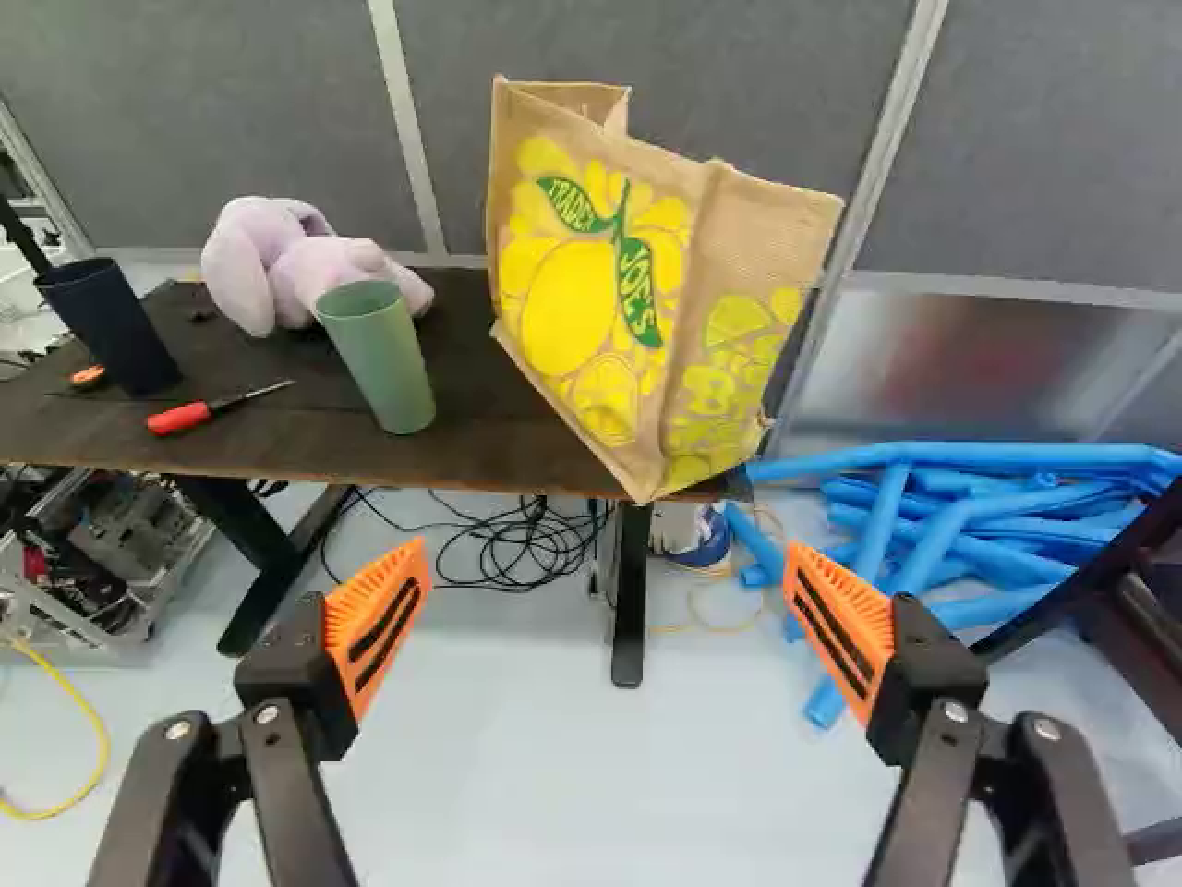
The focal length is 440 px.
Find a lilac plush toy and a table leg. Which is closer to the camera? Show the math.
Lilac plush toy: at (272, 257), depth ≈ 62.9 cm
Table leg: at (224, 499), depth ≈ 86.9 cm
Comparison: 62.9 < 86.9
Closer: lilac plush toy
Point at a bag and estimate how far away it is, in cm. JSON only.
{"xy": [654, 272], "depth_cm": 43.1}
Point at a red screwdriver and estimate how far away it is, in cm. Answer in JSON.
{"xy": [181, 416], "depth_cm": 54.5}
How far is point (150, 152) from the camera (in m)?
0.844
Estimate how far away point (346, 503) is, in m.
1.267
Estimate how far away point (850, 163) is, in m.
0.768
